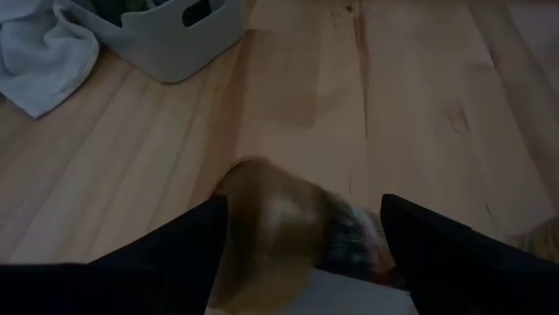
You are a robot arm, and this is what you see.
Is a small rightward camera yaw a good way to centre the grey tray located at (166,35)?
no
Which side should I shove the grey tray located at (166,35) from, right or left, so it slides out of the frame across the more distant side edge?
left
